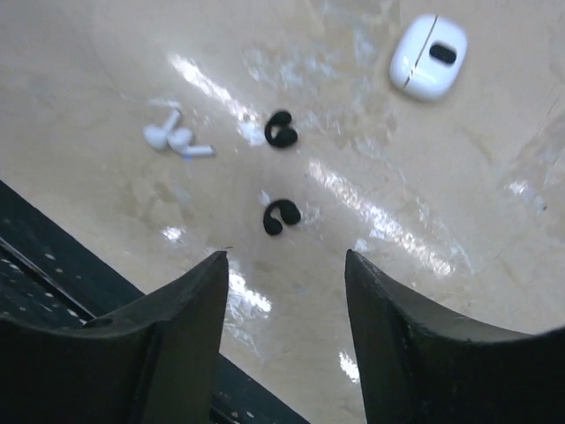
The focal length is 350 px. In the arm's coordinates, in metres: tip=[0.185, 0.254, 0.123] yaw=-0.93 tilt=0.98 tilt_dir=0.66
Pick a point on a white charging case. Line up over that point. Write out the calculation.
White charging case: at (429, 68)
Going straight down, the gripper lands at: (292, 257)
Error right in the picture ≈ 0.091 m
Error up in the picture ≈ 0.124 m
Picture right, in the arm's axes = (cos(yaw), sin(yaw)) = (cos(-0.93), sin(-0.93)) = (0.598, -0.802)
Picture up, in the arm's axes = (-sin(yaw), cos(yaw)) = (0.802, 0.598)
Move = error right × picture right + error up × picture up = 0.091 × (0.598, -0.802) + 0.124 × (0.802, 0.598) = (0.154, 0.001) m
New position = tip + move = (0.185, 0.254) + (0.154, 0.001) = (0.339, 0.255) m
Distance to move = √(0.154² + 0.001²) = 0.154 m
Lined up already (within 0.02 m)? 0.154 ≥ 0.02, so no
